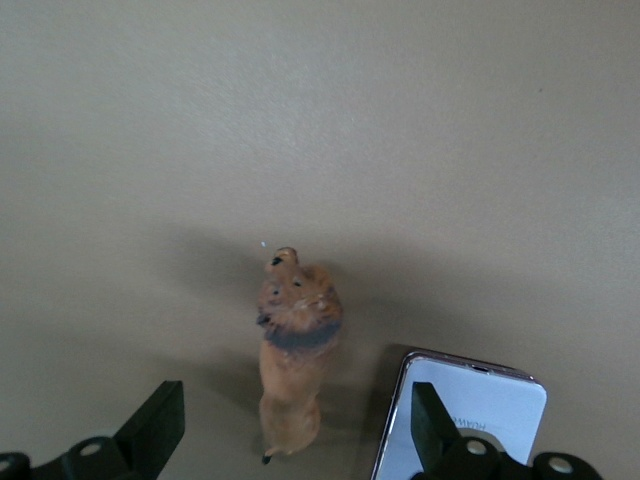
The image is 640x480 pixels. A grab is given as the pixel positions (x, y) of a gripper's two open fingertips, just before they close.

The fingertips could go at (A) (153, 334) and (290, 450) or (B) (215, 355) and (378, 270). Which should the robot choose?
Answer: B

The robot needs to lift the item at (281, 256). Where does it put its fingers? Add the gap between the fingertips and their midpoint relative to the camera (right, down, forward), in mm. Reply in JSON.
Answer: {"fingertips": [[237, 345], [353, 356]], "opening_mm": 52, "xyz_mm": [-12, 48, 173]}

